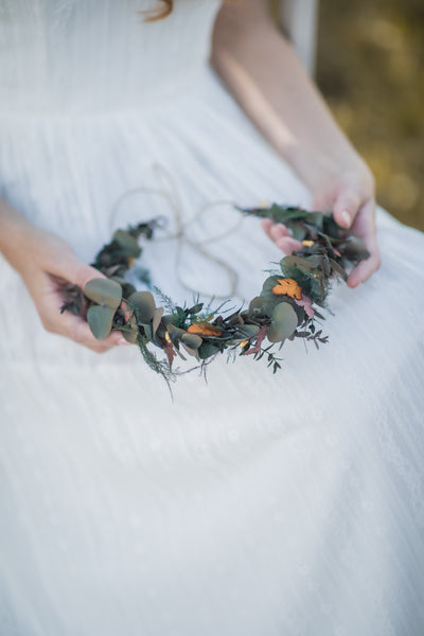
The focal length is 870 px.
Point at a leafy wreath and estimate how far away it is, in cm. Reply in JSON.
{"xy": [219, 324], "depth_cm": 64.2}
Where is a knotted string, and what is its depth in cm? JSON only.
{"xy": [182, 227], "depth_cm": 79.4}
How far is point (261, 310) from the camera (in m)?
0.651
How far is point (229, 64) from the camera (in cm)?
92.4
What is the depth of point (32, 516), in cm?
75.2
